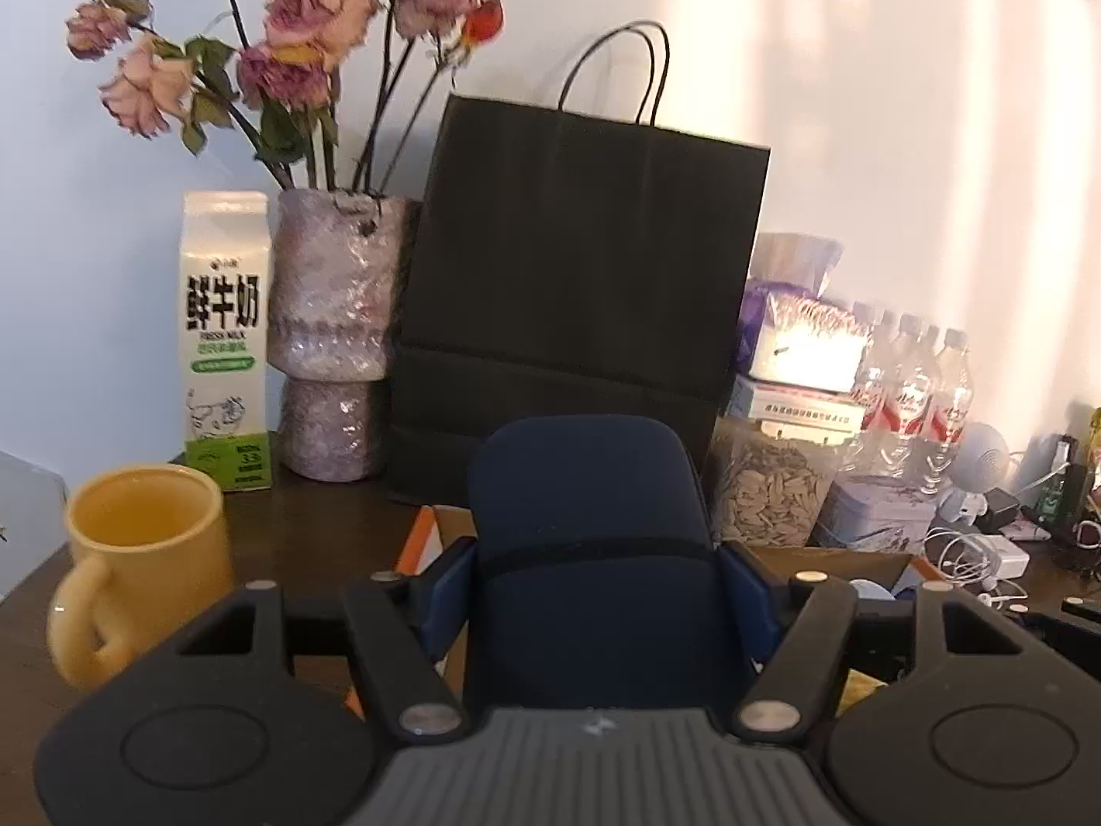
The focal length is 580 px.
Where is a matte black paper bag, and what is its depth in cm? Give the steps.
Position in the image: (581, 252)
Endpoints: (410, 263), (735, 321)
Span in pixels = sqrt((735 - 410)^2 + (321 - 263)^2) = 330 px
Actual span ≈ 25.4 cm
Distance = focal length * actual span / span in pixels = 580 * 25.4 / 330 = 44.6 cm
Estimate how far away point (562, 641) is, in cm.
11.6
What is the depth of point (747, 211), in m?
0.411
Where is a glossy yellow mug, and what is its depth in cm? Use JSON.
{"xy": [146, 528], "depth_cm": 26.1}
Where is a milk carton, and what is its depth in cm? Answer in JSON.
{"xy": [224, 252], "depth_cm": 34.8}
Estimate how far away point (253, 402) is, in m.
0.397
